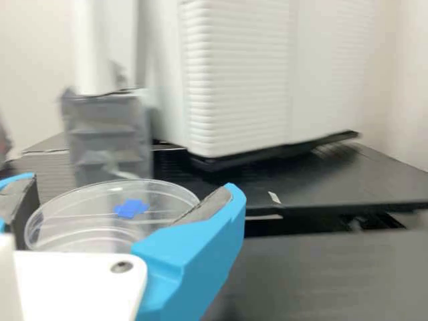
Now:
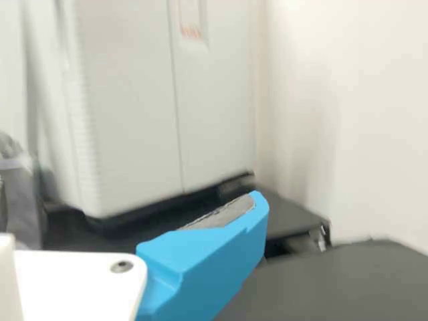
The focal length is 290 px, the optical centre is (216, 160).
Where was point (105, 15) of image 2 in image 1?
out of view
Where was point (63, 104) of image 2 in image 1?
[179, 36]
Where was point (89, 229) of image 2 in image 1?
[190, 170]
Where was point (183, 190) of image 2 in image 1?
[287, 141]
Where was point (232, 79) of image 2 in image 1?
[355, 15]
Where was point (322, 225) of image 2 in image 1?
out of view
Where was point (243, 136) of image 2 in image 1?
[356, 86]
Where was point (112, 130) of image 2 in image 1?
[227, 65]
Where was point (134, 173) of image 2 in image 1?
[243, 115]
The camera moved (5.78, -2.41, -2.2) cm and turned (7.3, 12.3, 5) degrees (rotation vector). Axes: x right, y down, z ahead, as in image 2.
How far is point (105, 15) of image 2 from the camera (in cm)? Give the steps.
Match in image 1: out of view, so can't triangulate
Depth by eye ≈ 32.5 cm
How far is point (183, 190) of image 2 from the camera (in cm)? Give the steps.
Match in image 1: (287, 141)
Lens distortion: small
Corrected for the turn = (287, 141) rotated by (-7.3, -12.3, -5) degrees = (223, 175)
Parallax in x = 223 − 183 = 40 px
Pixels from centre = 223 − 216 = 7 px
Depth = (focal length × move right − pixels from centre × move ahead) ÷ parallax = (290 × 5.78 − 7 × (-2.2)) ÷ 40 = (1676.2 − (-15.4)) ÷ 40 = 1691.6 ÷ 40 = 42.3 cm
